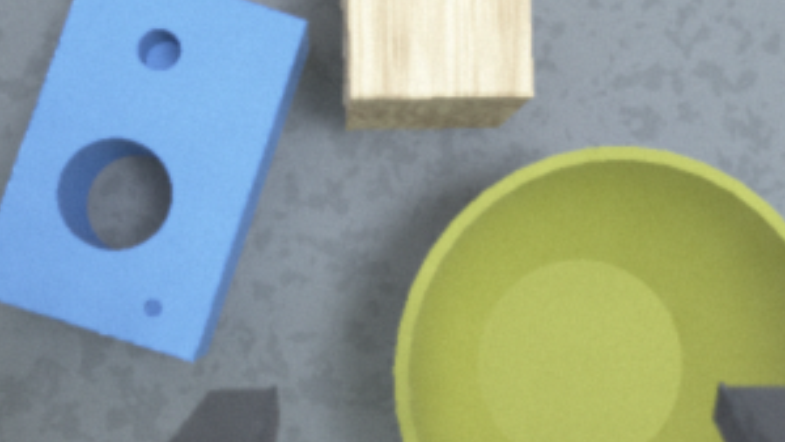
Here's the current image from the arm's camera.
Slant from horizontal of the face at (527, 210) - 61°
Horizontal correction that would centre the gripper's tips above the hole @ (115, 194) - 75 mm
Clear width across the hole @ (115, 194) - 26 mm
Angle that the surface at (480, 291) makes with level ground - 42°
